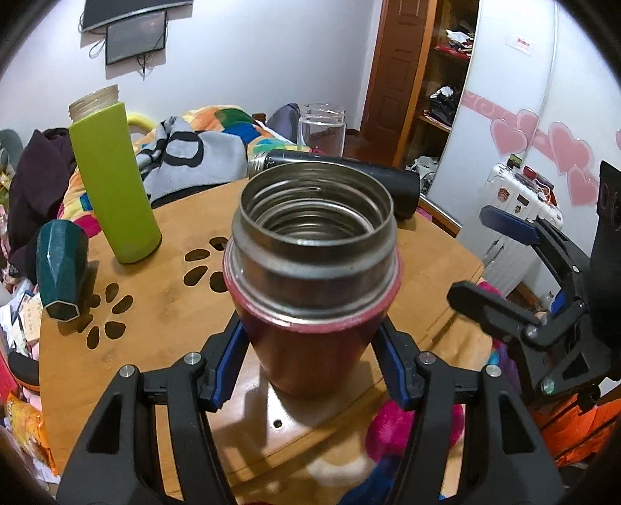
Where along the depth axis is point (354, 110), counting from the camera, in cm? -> 225.0 centimeters or so.
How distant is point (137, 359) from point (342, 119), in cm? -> I get 36.2 centimeters.
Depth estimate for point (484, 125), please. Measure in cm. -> 91.9 centimeters, roughly.
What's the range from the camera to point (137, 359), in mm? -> I'd say 137 millimeters.
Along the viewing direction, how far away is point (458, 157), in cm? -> Maybe 114.9 centimeters.
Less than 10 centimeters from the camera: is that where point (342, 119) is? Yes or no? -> no
